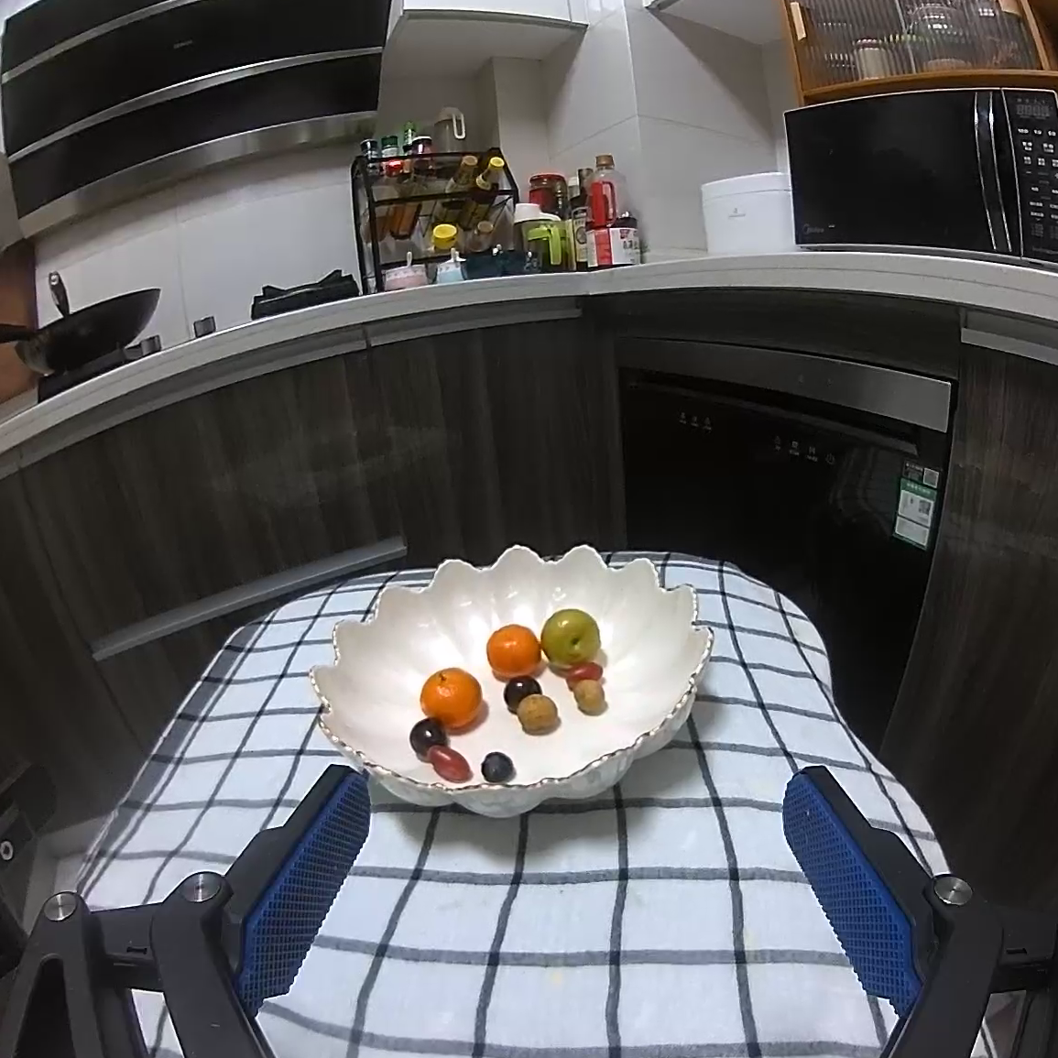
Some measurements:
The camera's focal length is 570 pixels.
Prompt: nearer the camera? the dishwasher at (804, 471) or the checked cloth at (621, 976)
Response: checked cloth

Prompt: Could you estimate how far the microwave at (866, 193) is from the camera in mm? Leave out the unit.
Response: 526

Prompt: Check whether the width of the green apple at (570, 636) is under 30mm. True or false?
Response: False.

